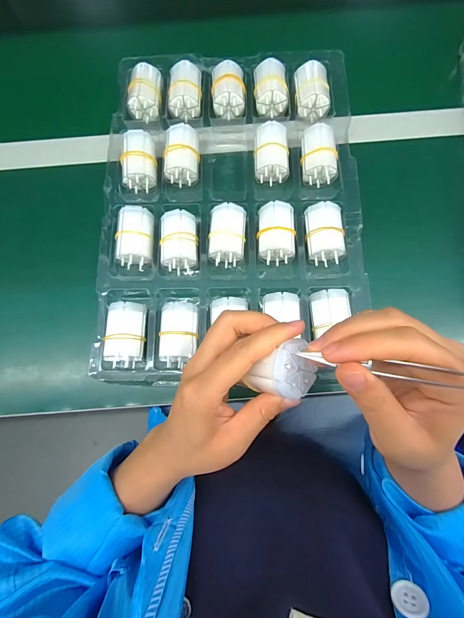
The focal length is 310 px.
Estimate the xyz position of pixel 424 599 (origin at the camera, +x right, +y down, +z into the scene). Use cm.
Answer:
(11.3, 17.1, 18.1)

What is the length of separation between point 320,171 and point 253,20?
4.718 feet

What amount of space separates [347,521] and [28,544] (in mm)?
251

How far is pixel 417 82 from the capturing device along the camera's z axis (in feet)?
3.353

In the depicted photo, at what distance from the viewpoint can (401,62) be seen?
3.377 ft

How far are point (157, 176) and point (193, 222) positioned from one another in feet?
0.237

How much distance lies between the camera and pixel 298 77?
0.371 metres

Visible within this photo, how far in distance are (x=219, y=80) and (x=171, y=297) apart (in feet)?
0.865

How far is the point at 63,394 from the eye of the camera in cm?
30.9

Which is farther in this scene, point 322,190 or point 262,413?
point 322,190

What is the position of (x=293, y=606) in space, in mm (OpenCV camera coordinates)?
(36, 173, 179)

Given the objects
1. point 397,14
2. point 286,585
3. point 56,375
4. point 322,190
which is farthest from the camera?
point 397,14

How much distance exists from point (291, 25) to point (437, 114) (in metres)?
1.255

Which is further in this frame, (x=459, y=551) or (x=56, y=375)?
(x=56, y=375)

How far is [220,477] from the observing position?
27.1 centimetres

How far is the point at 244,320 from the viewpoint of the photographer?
8.19 inches

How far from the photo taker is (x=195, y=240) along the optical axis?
1.074 ft

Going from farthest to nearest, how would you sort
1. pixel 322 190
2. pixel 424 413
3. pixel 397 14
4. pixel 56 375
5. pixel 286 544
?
1. pixel 397 14
2. pixel 322 190
3. pixel 56 375
4. pixel 286 544
5. pixel 424 413

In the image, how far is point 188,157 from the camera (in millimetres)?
339

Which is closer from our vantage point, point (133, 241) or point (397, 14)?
point (133, 241)

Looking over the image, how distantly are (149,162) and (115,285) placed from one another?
144 mm

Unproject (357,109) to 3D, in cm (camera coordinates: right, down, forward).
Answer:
(49.1, -78.3, 119.6)

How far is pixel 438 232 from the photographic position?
13.84 inches
